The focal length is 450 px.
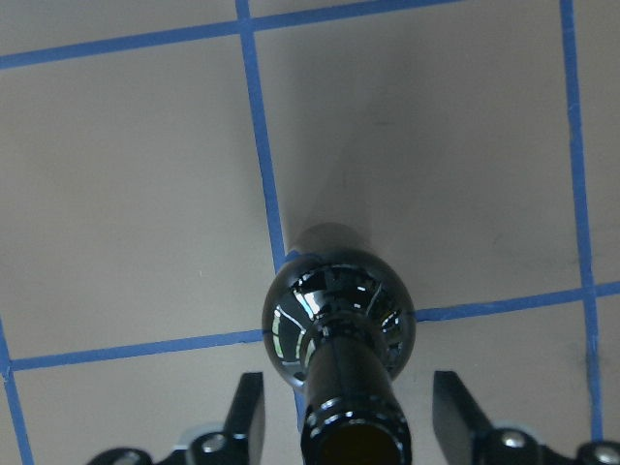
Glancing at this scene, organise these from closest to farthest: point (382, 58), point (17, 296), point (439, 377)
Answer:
point (439, 377)
point (382, 58)
point (17, 296)

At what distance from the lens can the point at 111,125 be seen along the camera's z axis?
1.131ft

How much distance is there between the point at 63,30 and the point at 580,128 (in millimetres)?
401

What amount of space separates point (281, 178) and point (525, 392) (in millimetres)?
266

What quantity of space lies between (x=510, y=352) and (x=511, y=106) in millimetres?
196

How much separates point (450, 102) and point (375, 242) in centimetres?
12.2

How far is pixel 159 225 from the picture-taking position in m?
0.354

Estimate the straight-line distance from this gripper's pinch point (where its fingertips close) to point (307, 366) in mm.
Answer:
18

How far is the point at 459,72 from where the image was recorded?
339mm

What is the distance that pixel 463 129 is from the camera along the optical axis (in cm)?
34.4

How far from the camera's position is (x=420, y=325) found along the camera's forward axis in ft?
1.192

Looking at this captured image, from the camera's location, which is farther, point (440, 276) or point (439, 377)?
point (440, 276)

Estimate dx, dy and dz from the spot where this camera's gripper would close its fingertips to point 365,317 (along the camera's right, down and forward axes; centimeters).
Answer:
(0.9, -2.3, 2.4)

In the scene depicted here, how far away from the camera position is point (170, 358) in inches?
14.46

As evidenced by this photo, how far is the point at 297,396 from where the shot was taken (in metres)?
0.371

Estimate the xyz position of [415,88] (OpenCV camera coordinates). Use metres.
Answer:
(0.077, -0.109, 0.341)

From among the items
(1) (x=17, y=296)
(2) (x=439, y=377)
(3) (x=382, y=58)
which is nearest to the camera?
(2) (x=439, y=377)

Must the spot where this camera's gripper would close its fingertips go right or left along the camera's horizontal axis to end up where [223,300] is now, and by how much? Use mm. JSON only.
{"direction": "left", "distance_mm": 85}

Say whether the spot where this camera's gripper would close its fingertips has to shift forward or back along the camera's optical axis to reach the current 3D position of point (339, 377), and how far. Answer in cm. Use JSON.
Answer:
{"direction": "back", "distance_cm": 3.3}

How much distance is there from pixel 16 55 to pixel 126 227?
15.2 centimetres

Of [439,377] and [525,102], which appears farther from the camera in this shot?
[525,102]

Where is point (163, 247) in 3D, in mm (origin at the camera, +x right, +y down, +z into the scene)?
(-120, 12, 356)

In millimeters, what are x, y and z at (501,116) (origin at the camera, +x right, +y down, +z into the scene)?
(143, -88, 343)

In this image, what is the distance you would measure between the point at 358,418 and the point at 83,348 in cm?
32.9

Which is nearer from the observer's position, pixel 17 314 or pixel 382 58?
pixel 382 58

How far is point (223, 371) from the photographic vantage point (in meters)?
0.368

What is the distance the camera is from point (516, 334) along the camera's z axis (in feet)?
1.193
